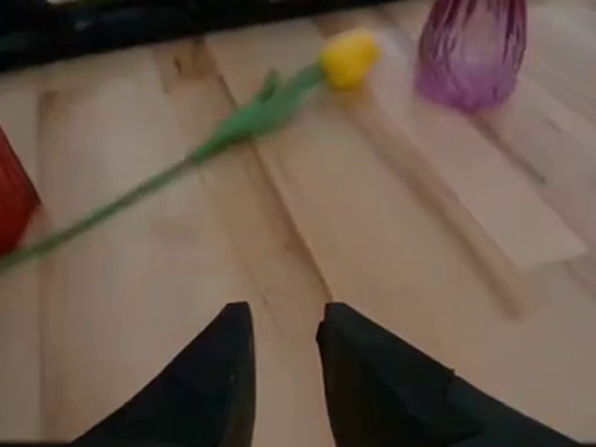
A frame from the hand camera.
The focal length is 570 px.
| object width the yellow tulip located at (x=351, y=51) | 4.3 cm |
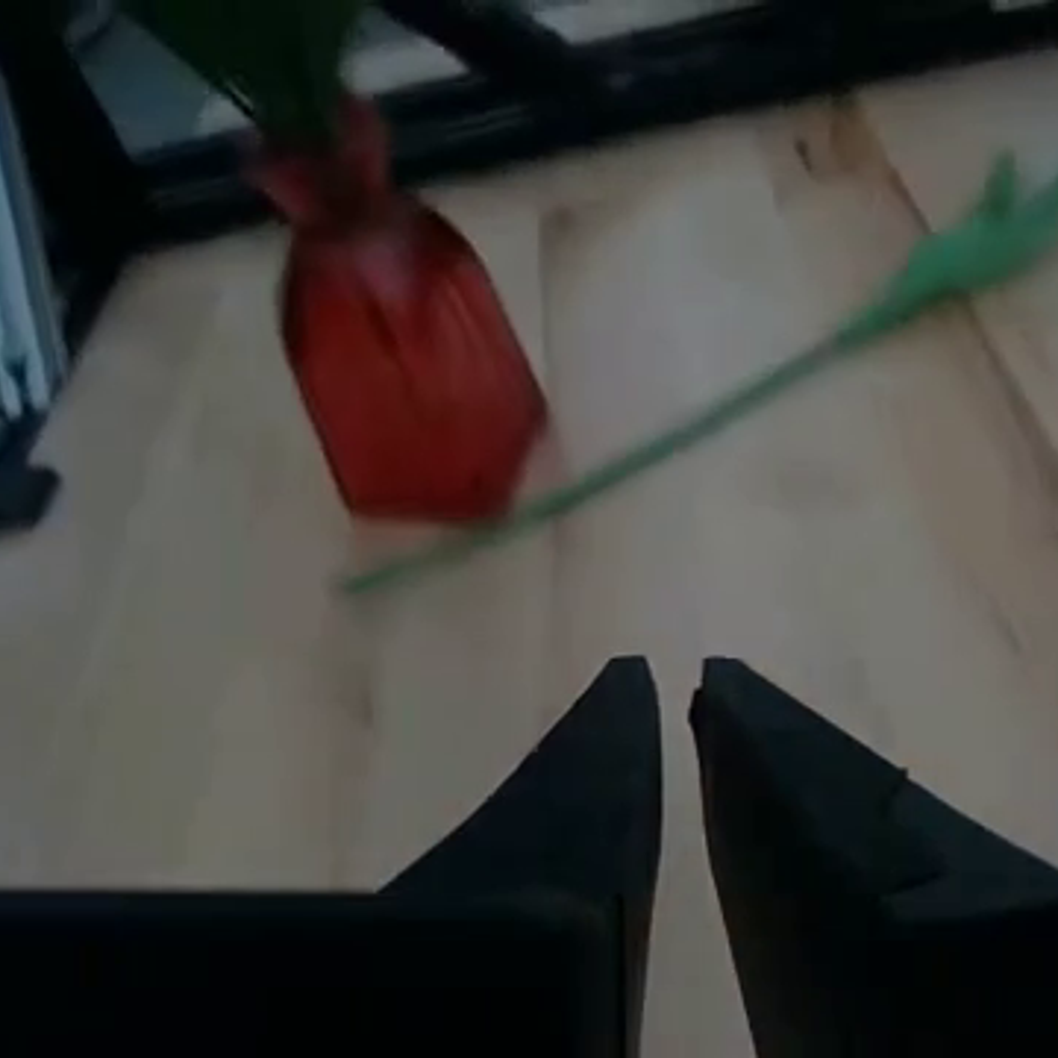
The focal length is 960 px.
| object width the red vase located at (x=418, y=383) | 5.7 cm |
